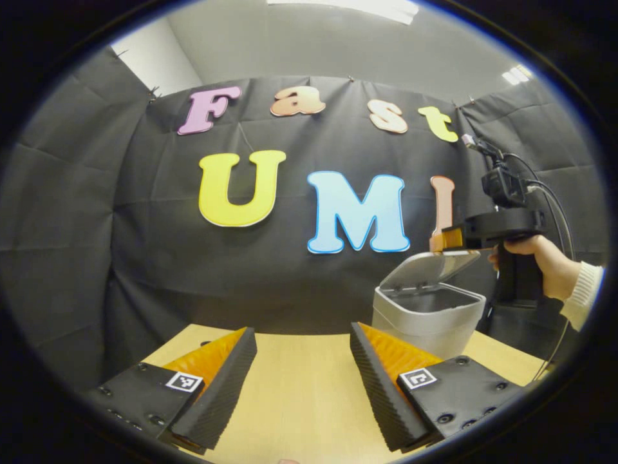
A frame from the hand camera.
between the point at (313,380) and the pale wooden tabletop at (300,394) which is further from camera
The point at (313,380).
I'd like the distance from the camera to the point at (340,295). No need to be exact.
71 centimetres.
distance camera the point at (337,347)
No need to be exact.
62 centimetres.
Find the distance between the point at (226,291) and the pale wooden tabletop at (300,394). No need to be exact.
48 centimetres.
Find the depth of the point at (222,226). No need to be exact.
70 centimetres.
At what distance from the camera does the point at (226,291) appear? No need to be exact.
68 centimetres.
